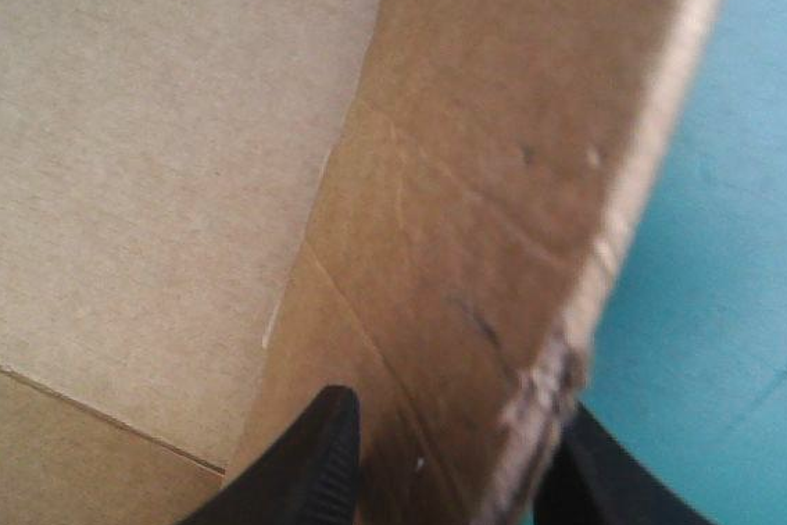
1. What do the fingertips have to move, sideways, up/down and forward/back, to reach the brown cardboard box seen at 172,104? A rough figure will do.
left 8 centimetres / up 5 centimetres / forward 9 centimetres
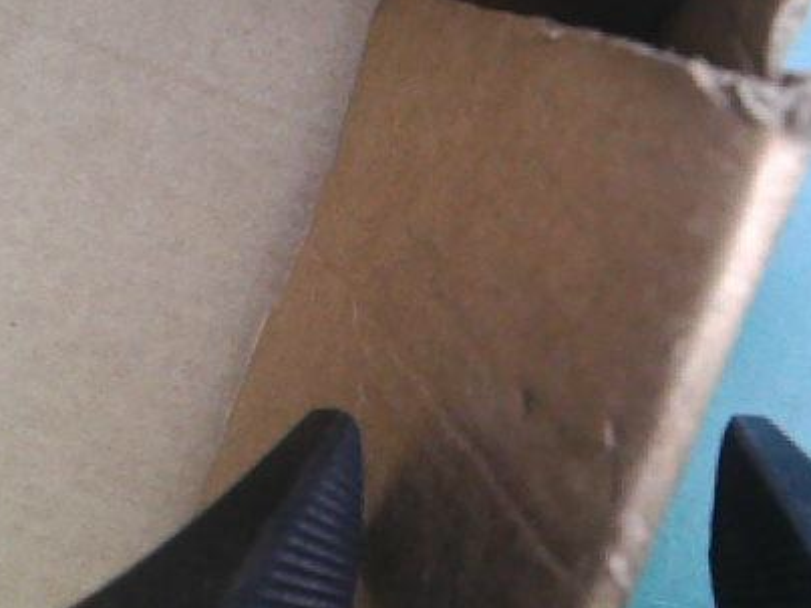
2. What do the fingertips have to move, sideways, up/down and forward/back, to reach the brown cardboard box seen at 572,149? A rough figure will do.
right 0 centimetres / up 4 centimetres / back 0 centimetres
